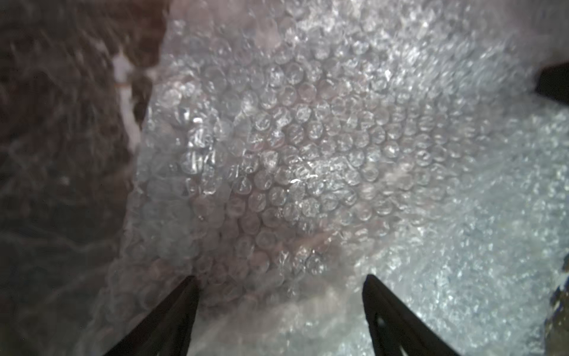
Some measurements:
Are the gripper fingertips closer than 0.2m to the bubble wrap sheet at (x=354, y=144)? (Y/N)
Y

